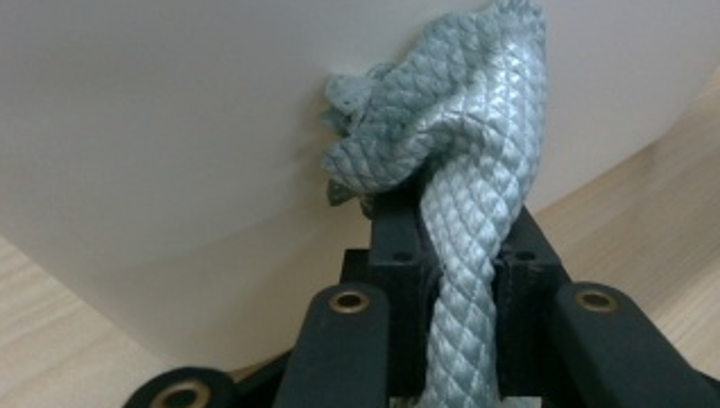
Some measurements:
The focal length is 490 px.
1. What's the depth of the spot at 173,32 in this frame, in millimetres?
63 mm.
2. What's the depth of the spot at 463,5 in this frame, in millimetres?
82 mm.
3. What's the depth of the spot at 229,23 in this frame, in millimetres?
66 mm.
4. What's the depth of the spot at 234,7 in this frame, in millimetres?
64 mm.
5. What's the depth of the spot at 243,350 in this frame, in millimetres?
164 mm.
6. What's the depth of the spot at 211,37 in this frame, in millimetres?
66 mm.
